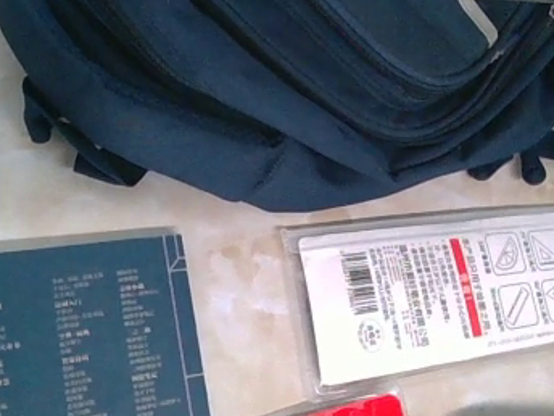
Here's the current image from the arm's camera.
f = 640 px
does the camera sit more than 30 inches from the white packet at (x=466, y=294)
No.
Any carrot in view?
No.
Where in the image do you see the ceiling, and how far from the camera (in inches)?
No ceiling in view.
